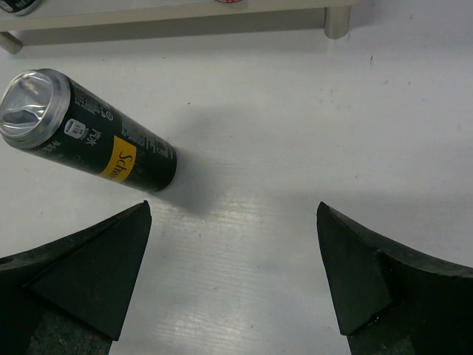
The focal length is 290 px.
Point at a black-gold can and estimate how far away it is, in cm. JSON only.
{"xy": [53, 120], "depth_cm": 17.0}
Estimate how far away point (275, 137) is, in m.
0.287
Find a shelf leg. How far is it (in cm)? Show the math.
Location: (337, 16)
Endpoints: (325, 21), (348, 22)
Apparent span = √((348 - 325)² + (22 - 21)²) = 23 px
Physical span ≈ 2.2 cm
Depth = focal length · physical span / apparent span = 290 · 2.2 / 23 = 27.7 cm
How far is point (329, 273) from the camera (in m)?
0.127
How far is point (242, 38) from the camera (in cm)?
33.1
